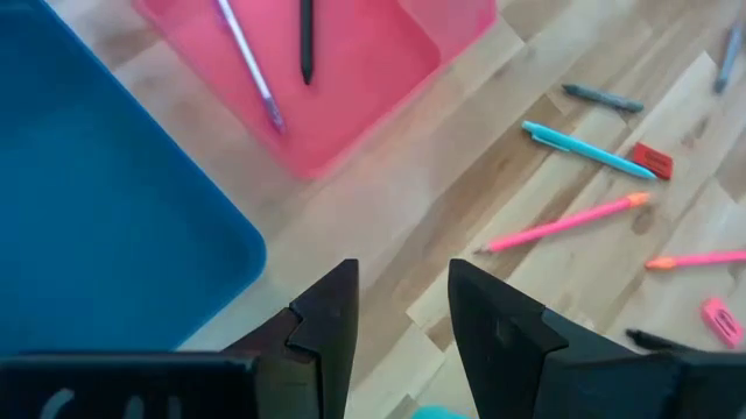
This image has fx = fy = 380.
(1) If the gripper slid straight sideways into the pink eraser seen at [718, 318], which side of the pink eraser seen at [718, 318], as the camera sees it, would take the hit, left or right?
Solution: Left
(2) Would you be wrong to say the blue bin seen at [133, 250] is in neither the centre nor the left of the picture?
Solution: Yes
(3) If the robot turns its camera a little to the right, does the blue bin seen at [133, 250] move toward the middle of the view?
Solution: No
